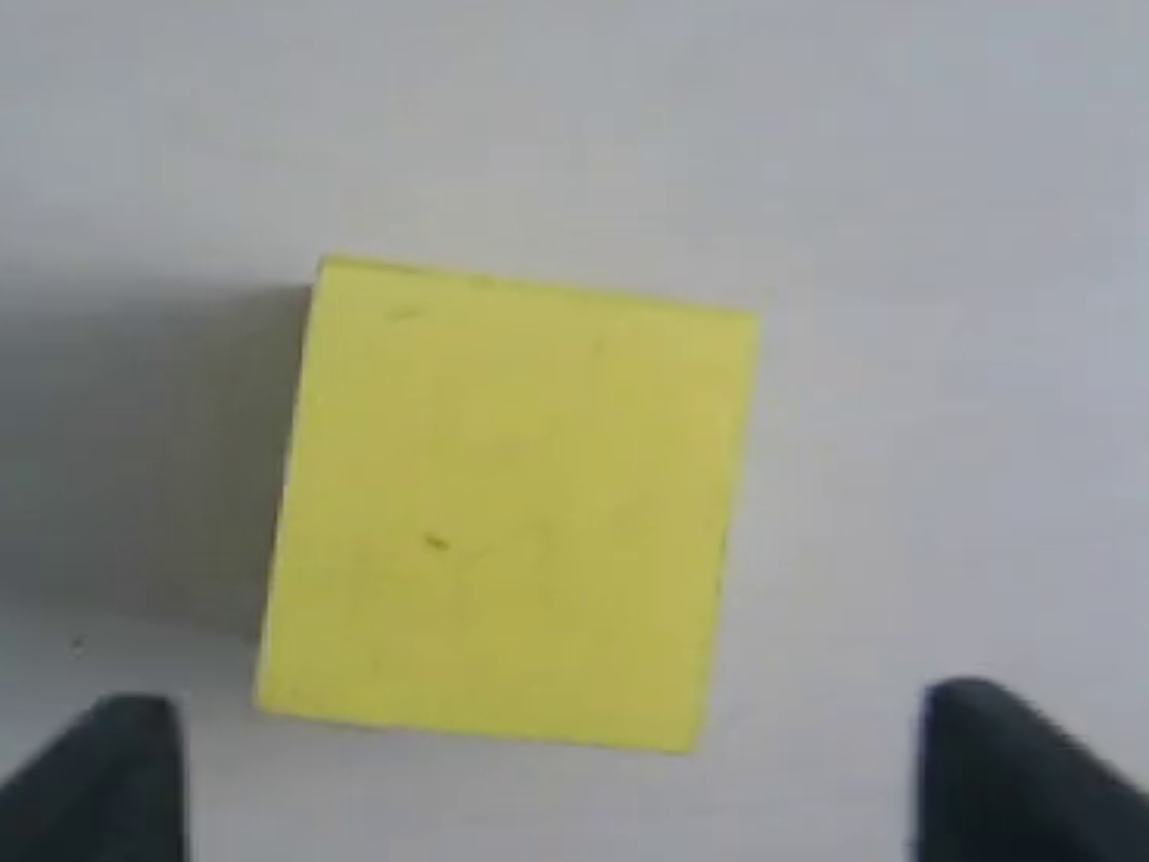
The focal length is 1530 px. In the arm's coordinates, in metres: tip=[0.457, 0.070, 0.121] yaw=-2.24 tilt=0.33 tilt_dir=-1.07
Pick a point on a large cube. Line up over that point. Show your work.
Large cube: at (515, 452)
Spot straight below the gripper: (447, 593)
Error right in the image ≈ 0.009 m
Error up in the image ≈ 0.018 m
Image right, in the arm's axes = (cos(yaw), sin(yaw)) = (cos(-2.24), sin(-2.24)) = (-0.620, -0.784)
Image up, in the arm's axes = (-sin(yaw), cos(yaw)) = (0.784, -0.620)
Move = error right × image right + error up × image up = 0.009 × (-0.620, -0.784) + 0.018 × (0.784, -0.620) = (0.009, -0.018) m
Goal = tip + move = (0.457, 0.070) + (0.009, -0.018) = (0.466, 0.052) m
Distance to move = √(0.009² + (-0.018)²) = 0.02012 m
Lined up already (within 0.02 m)? 0.02012 ≥ 0.02, so no
